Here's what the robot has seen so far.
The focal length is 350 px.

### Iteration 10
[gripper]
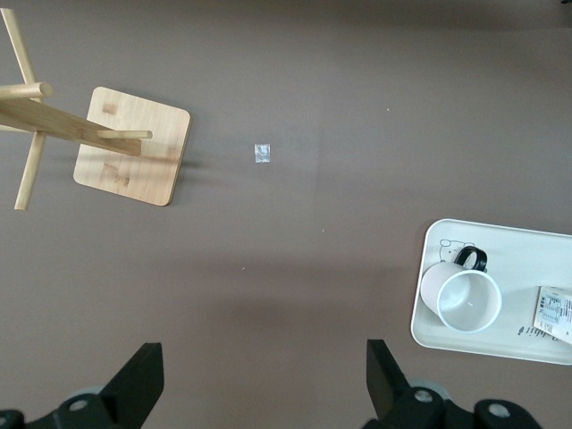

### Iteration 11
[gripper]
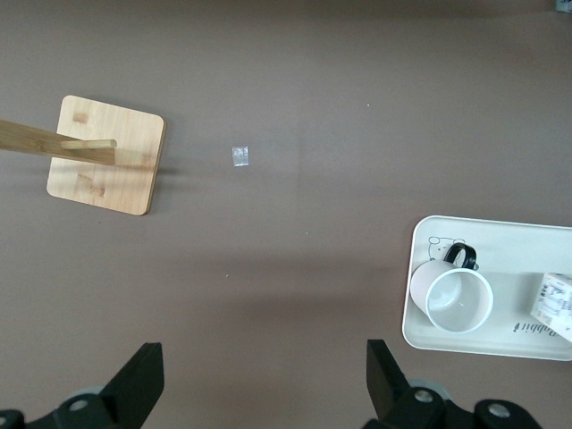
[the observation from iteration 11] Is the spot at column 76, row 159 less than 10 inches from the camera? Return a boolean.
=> False
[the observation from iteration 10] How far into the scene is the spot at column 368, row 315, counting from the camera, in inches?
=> 23.1
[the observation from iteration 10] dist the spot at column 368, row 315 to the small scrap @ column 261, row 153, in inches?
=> 12.8
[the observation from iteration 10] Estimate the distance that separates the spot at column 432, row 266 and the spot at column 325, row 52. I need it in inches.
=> 15.4
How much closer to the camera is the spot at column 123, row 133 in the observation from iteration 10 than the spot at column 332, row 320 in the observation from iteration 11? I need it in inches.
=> 5.9
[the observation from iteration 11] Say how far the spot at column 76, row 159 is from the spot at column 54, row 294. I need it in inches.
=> 9.9
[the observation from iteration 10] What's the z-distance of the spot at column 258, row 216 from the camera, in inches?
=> 22.6
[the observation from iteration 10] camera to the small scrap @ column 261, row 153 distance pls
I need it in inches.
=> 22.3
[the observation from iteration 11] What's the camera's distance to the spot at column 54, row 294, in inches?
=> 22.2
